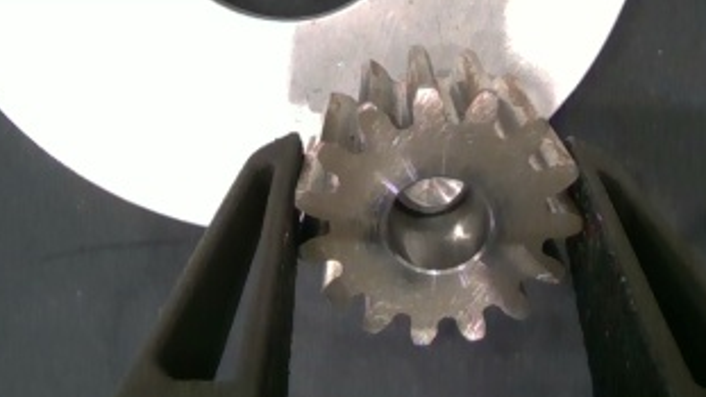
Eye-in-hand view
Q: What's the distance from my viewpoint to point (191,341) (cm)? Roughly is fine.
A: 9 centimeters.
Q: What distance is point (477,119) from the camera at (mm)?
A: 100 millimeters.
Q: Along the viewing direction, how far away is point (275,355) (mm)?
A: 86 millimeters.
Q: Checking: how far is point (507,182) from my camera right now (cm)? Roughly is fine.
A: 10 centimeters.
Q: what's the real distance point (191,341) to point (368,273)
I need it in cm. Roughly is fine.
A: 3 centimeters.
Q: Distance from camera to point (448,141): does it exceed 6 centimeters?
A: Yep.
